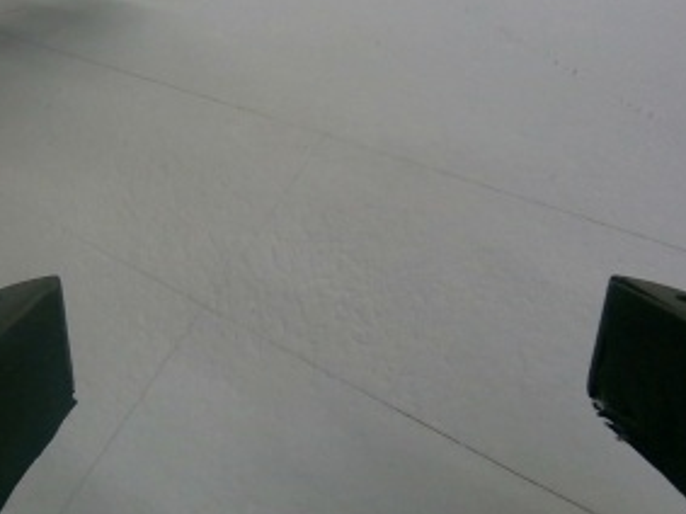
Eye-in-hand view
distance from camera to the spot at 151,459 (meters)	0.171
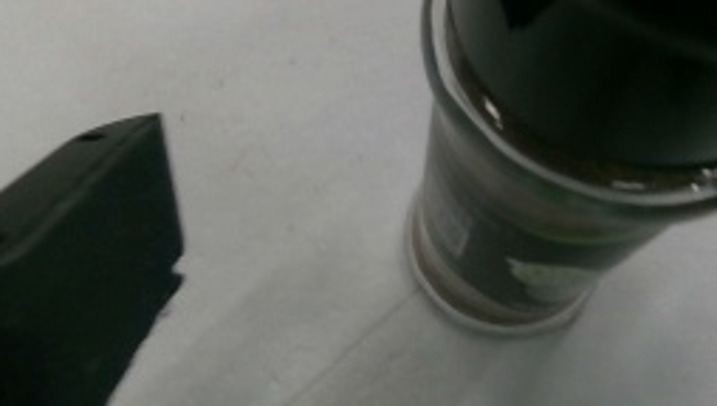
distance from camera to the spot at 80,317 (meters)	0.072
